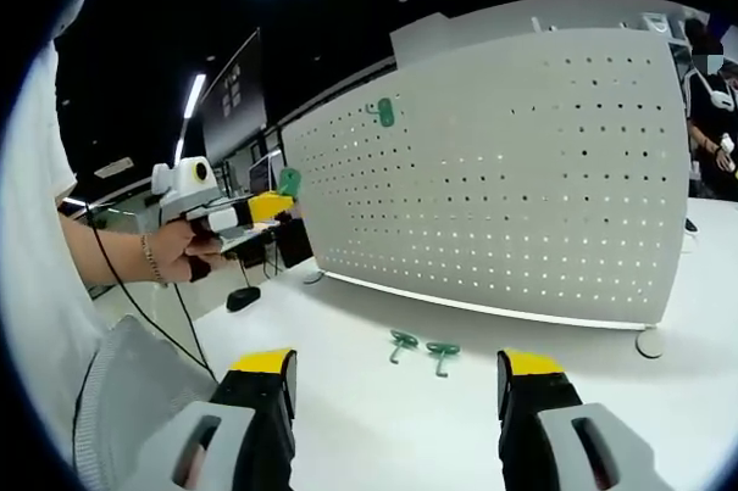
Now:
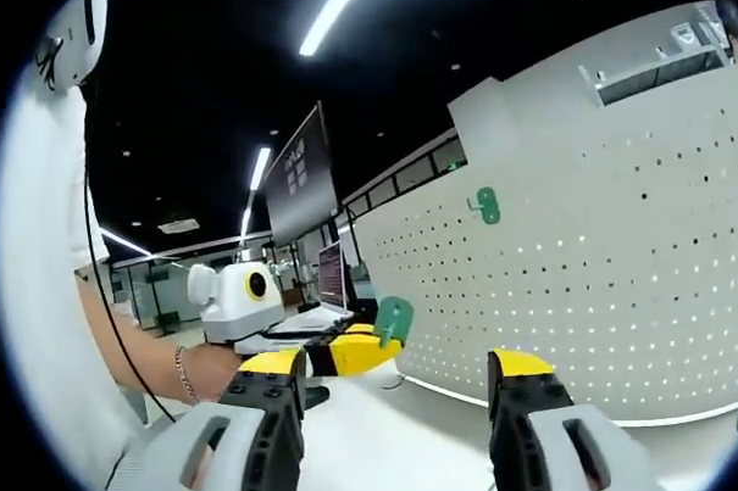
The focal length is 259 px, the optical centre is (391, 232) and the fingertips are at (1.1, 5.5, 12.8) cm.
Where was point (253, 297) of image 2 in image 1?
[198, 180]
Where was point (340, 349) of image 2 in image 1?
[255, 202]
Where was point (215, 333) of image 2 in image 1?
[172, 210]
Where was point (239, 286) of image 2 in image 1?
[189, 172]
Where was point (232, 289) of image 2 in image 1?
[184, 174]
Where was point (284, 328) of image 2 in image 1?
[220, 201]
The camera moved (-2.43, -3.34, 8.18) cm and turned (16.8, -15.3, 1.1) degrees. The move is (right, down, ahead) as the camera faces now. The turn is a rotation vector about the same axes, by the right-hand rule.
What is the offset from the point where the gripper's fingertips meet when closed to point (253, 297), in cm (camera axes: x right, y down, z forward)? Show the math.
In image 1: (198, 180)
Lens distortion: too large to triangulate
Depth by eye: about 19.7 cm
Right of the camera: about -12.0 cm
Down from the camera: about 5.7 cm
From the fingertips = (right, down, depth) - fingertips = (-12.0, 5.7, 19.7) - (1.1, 5.5, 12.8) = (-13.1, 0.2, 6.9) cm
Between the fingers? no
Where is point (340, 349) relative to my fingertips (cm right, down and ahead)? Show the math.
In image 1: (255, 202)
Lens distortion: too large to triangulate
Depth by eye: about 16.1 cm
Right of the camera: about -3.4 cm
Down from the camera: about 8.0 cm
From the fingertips = (right, down, depth) - fingertips = (-3.4, 8.0, 16.1) - (1.1, 5.5, 12.8) = (-4.5, 2.5, 3.3) cm
Between the fingers? no
